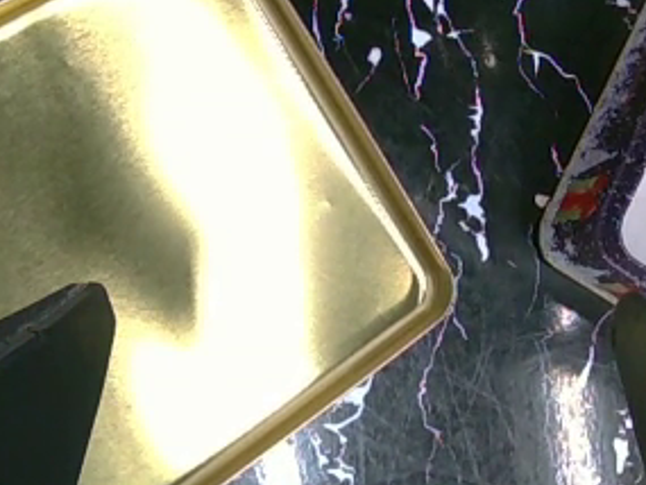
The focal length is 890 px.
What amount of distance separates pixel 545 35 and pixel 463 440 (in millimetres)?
169

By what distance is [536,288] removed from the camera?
0.36 meters

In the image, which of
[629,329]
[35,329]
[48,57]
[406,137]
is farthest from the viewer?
[406,137]

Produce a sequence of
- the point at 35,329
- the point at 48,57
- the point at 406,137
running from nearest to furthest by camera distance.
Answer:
the point at 35,329, the point at 48,57, the point at 406,137

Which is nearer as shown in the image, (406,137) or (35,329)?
(35,329)

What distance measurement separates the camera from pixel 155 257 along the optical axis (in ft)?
1.03

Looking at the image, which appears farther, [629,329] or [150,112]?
[150,112]

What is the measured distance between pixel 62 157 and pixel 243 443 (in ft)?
0.39

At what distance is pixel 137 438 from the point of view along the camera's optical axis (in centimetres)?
31.1

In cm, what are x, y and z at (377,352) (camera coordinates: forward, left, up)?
(33.3, -2.1, -4.1)

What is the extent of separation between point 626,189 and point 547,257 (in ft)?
0.17

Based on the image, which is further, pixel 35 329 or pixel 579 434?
pixel 579 434

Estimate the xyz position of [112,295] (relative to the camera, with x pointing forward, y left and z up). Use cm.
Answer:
(31.0, 7.2, -1.8)

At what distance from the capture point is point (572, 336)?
1.182 feet

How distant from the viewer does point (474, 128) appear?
0.35m

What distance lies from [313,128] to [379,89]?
3.2cm

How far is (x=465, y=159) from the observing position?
35.0 centimetres

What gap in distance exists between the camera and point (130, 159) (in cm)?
31.2

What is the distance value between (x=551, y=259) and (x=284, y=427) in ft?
0.41

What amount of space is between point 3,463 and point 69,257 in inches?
8.04

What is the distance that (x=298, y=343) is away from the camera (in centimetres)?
32.7

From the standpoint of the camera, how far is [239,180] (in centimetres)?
32.2

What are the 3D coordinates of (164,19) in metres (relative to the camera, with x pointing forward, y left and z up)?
(0.315, 0.056, 0.080)
